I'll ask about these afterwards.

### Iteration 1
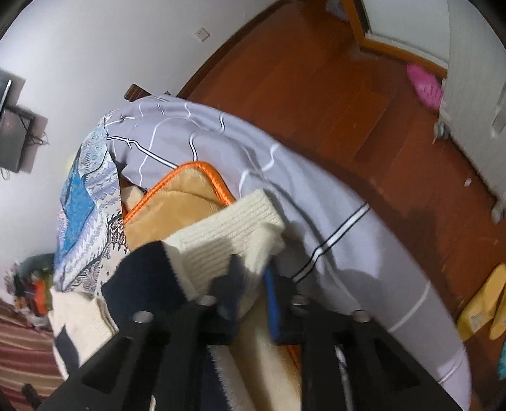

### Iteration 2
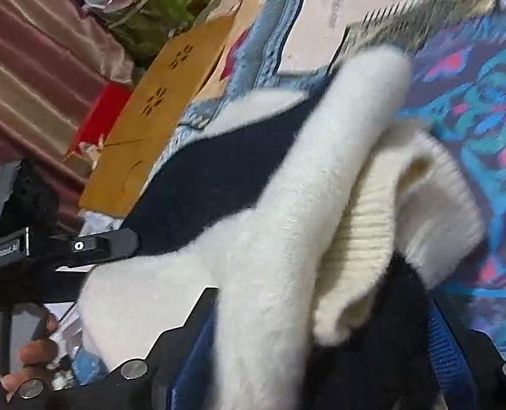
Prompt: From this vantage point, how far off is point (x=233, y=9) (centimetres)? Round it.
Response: About 87 cm.

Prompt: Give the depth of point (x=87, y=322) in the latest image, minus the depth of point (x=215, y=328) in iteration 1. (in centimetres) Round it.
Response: 11 cm.

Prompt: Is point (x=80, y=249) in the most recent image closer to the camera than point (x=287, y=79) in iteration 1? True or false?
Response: True.

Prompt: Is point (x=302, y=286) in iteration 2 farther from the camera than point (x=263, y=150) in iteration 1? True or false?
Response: False.

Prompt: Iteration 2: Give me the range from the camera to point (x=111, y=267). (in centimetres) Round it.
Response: About 20 cm.

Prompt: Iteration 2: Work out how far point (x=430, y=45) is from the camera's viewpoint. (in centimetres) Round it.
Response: About 26 cm.

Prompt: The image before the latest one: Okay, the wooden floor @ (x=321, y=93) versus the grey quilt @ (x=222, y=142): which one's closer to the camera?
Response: The grey quilt.

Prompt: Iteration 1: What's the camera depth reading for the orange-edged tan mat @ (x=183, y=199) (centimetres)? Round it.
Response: About 19 cm.

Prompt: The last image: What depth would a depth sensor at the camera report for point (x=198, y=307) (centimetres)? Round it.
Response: About 10 cm.

